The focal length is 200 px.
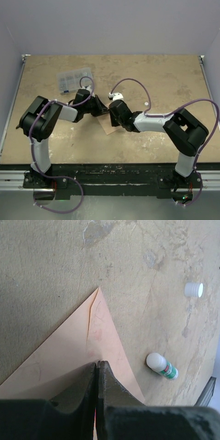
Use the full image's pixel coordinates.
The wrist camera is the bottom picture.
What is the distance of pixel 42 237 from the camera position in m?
0.10

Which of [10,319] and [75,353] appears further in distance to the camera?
[75,353]

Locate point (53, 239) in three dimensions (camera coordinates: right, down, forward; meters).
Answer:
(-0.030, -0.048, 0.105)

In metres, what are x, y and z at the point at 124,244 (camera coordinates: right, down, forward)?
(0.011, -0.067, 0.153)

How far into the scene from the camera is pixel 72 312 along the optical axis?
126mm

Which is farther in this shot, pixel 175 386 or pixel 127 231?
pixel 175 386

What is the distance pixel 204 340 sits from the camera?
0.46 metres

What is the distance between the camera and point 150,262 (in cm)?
19.1

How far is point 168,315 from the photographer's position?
253 millimetres

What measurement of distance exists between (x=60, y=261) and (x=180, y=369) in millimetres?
300

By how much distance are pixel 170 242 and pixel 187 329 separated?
16.2 centimetres

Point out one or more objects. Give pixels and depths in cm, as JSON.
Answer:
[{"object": "glue stick", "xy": [162, 367], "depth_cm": 22.0}, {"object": "envelope", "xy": [67, 344], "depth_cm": 12.6}]

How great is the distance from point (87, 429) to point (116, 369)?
0.10m

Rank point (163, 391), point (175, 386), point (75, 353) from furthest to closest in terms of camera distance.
1. point (175, 386)
2. point (163, 391)
3. point (75, 353)

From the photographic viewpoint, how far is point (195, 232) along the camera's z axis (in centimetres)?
27.5

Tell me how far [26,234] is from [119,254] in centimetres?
7.5

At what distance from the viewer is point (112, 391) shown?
87 millimetres

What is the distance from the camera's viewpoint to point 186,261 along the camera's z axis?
26.7cm
